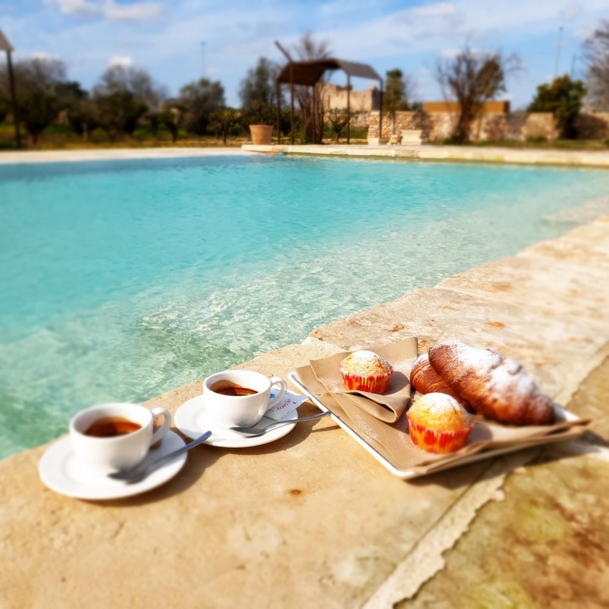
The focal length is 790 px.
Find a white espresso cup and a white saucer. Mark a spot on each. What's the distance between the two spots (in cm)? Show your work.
White espresso cup: pixel (116, 435), depth: about 65.7 cm
White saucer: pixel (100, 484), depth: about 63.4 cm
Offset across the image: about 3.7 cm
Depth offset = 65.7 - 63.4 = 2.3 cm
Straight-line distance = sqrt(offset across the image^2 + depth offset^2) = sqrt(3.7^2 + 2.3^2) = 4.4 cm
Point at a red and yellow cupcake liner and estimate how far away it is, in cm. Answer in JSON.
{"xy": [438, 438], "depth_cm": 69.3}
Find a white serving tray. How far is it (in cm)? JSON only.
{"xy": [411, 471], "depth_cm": 65.8}
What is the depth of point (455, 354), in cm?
77.9
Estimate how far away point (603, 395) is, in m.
0.794
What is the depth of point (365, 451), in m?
0.720
